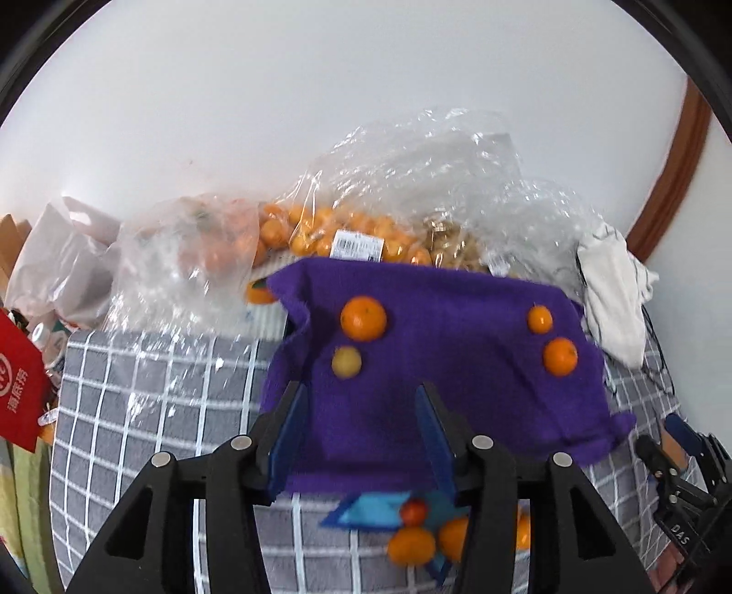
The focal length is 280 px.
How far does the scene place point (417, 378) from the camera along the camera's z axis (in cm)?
24.4

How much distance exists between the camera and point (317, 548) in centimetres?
15.2

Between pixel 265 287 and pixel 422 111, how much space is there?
28.7 cm

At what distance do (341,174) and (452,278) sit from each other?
0.17 metres

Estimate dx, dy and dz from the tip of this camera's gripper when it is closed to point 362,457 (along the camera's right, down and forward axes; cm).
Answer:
(0.1, 7.3, 6.7)

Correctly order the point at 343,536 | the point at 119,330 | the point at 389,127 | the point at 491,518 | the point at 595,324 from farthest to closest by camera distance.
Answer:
the point at 595,324
the point at 389,127
the point at 119,330
the point at 343,536
the point at 491,518

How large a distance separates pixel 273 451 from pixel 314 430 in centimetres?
14.5

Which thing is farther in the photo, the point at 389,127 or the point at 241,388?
the point at 389,127

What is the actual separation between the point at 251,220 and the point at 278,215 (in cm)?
4.9

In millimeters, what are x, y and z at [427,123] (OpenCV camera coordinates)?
(81, -239, 280)

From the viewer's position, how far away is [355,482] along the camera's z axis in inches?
6.27

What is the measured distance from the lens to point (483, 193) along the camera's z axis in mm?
321

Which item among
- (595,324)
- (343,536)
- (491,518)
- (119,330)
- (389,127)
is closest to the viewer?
(491,518)

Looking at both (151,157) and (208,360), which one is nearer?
(208,360)

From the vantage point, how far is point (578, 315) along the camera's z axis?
28.0cm

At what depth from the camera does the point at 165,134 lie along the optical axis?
252mm

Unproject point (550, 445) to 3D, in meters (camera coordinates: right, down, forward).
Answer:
(0.184, 0.125, 0.208)

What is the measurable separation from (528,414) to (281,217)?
1.160 feet

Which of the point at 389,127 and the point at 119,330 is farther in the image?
the point at 389,127

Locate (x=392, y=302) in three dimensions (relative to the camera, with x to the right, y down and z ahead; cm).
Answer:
(3.2, -1.5, 28.9)

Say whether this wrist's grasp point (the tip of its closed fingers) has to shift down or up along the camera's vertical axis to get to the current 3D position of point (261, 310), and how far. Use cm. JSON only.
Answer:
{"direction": "up", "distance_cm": 4.1}

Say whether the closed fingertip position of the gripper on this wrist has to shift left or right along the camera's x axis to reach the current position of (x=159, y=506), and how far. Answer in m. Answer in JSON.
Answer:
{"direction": "left", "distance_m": 0.050}

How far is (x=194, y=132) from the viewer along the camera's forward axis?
0.26 meters

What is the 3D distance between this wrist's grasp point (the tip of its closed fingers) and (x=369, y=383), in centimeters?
10.9

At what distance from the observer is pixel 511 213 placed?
32.4 centimetres

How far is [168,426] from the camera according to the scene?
0.622ft

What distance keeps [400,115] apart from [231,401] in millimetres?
360
